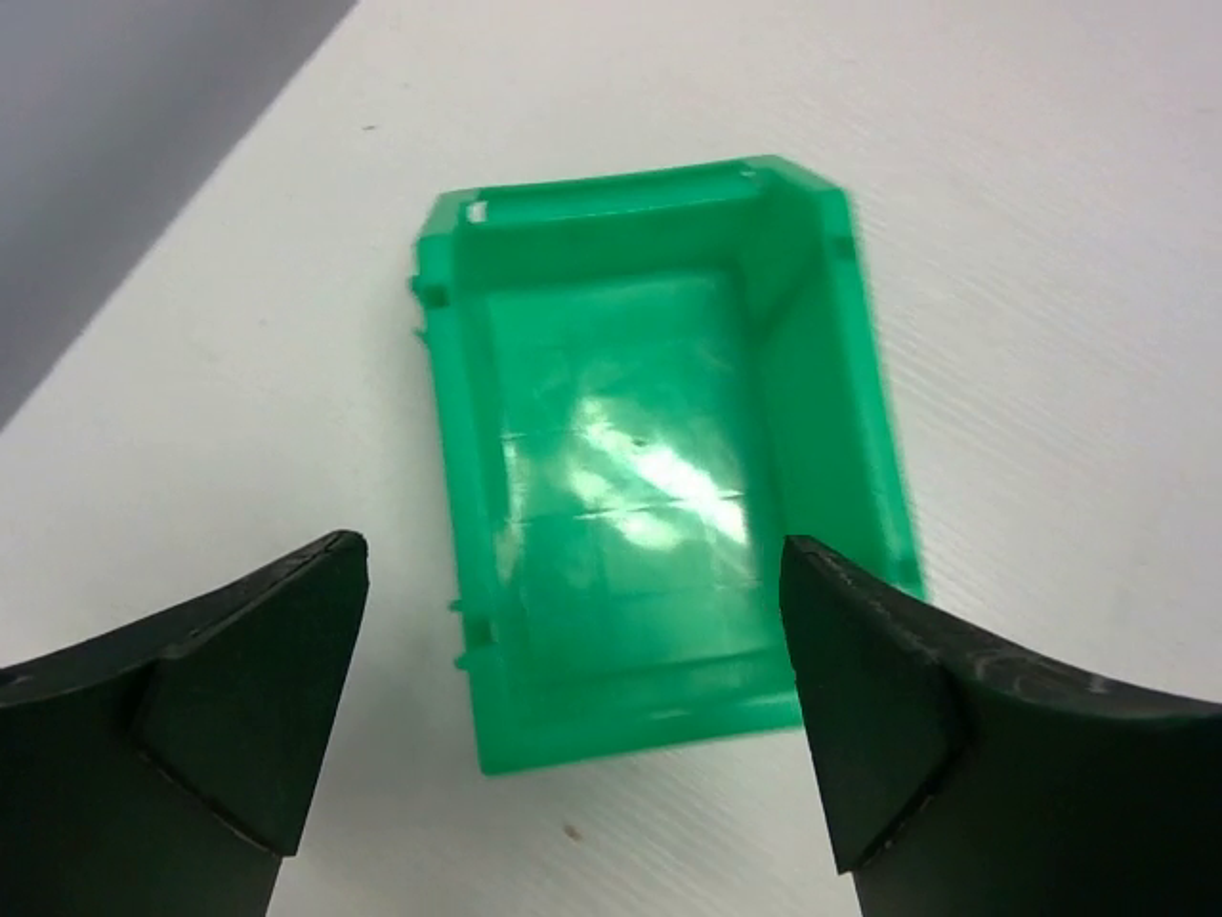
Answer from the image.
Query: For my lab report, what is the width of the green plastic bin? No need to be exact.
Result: I'd say 119 mm.
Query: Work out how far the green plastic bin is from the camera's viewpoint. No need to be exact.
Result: 279 mm, roughly.
